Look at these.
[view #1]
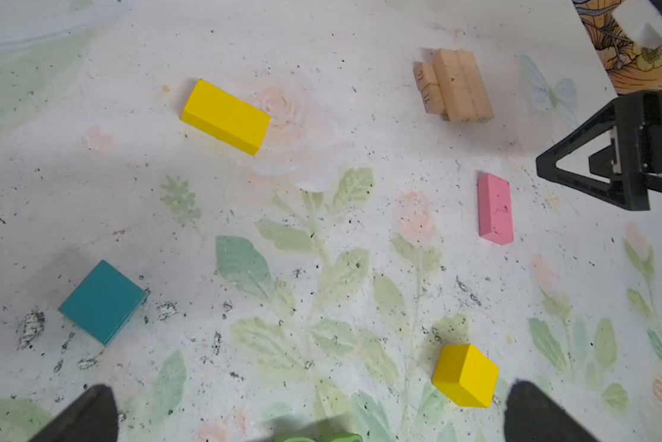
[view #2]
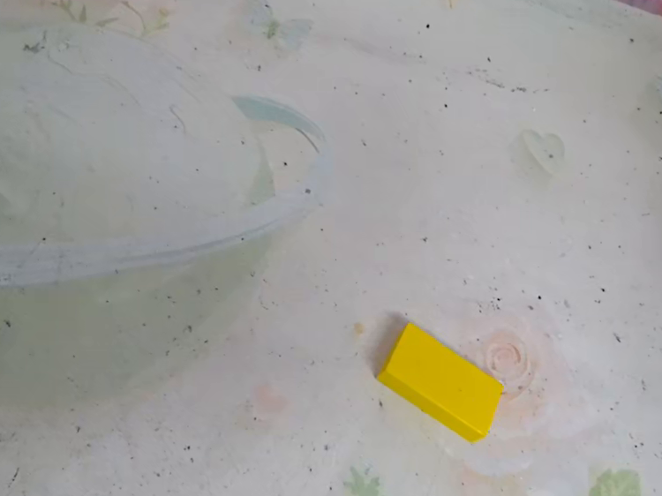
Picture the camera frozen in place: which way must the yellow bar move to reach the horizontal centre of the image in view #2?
left
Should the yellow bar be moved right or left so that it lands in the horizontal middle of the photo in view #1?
right
